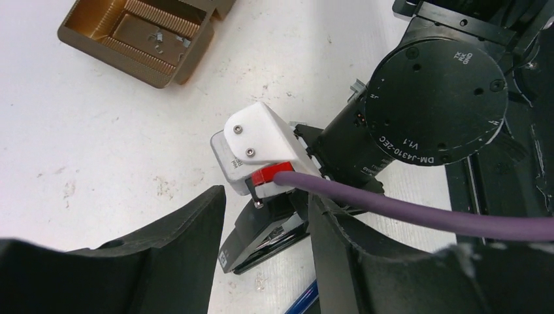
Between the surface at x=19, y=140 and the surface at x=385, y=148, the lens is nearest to the surface at x=385, y=148.
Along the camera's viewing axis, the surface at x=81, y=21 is 16 in out.
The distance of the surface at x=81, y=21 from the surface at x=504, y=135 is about 23 in.
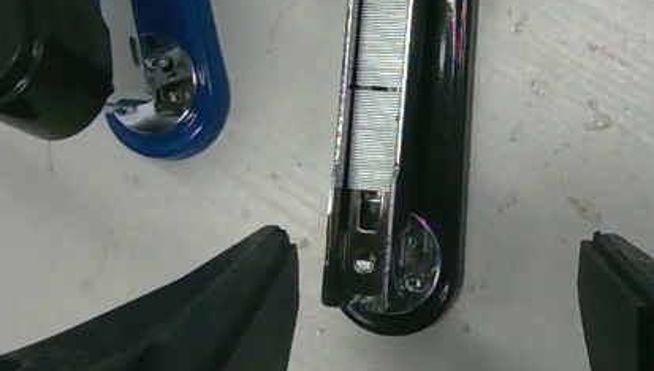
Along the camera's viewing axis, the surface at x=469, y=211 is 7 in out.
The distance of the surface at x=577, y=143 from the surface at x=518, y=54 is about 1 in.
